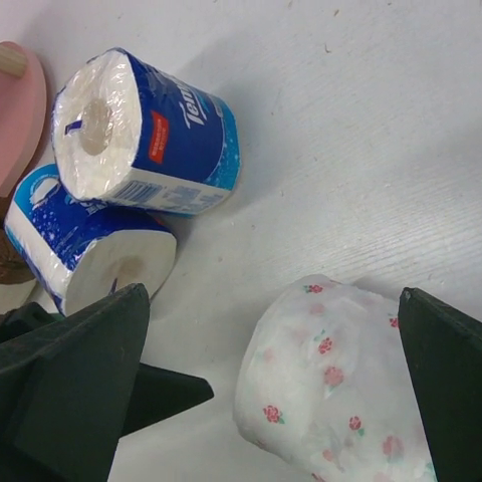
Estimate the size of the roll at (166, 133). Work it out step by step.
Physical size: about 14.2 cm
Edges: (52, 117), (237, 143)
Apparent size = sqrt((237 - 52)^2 + (143 - 117)^2) = 187 px
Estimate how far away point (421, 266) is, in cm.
29.2
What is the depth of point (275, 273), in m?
0.35
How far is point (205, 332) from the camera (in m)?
0.39
